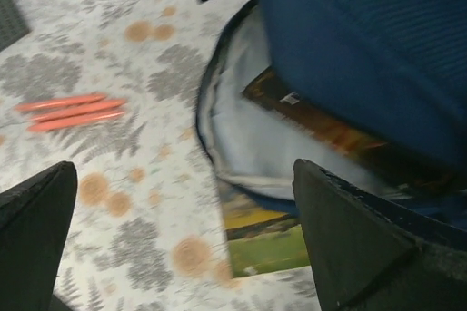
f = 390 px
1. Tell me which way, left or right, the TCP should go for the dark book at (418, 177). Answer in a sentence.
To grasp the dark book at (418, 177), the jaws have to slide right.
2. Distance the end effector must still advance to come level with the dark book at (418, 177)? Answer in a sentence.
Depth-wise, along the approach, the dark book at (418, 177) lies in front of the fingers by 88 millimetres.
